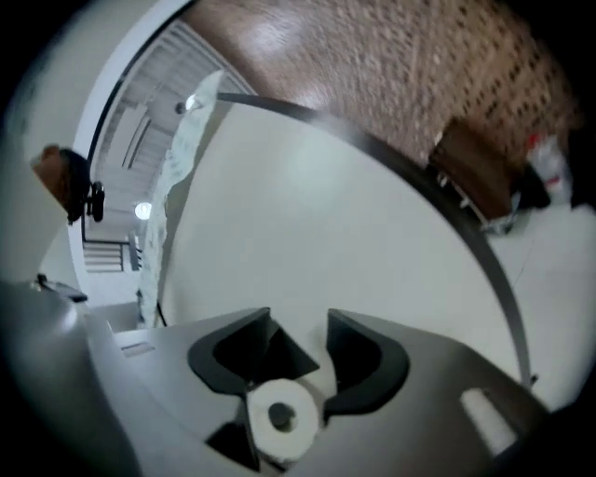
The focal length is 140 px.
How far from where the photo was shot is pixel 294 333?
0.504 feet

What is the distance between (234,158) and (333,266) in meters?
0.215

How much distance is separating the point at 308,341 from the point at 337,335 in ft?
0.260

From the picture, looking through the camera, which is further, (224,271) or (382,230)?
(224,271)

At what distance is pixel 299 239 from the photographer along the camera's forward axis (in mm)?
154

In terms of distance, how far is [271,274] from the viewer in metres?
0.169

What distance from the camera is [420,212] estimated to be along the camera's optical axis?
0.339 ft

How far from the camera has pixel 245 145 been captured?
0.185 m

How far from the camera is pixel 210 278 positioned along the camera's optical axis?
0.219 metres

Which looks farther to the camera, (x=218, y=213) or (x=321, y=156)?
(x=218, y=213)

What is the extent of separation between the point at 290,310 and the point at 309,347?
0.177 ft

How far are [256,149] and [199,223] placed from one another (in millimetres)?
169

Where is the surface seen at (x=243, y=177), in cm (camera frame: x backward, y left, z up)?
(-18.5, 8.0, 8.6)

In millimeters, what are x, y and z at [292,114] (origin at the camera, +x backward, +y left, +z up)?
(-155, 9, 168)

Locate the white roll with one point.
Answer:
[282, 416]

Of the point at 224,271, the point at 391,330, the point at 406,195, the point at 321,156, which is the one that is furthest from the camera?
the point at 224,271

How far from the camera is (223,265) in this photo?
0.668ft

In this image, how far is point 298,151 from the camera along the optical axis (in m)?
0.150
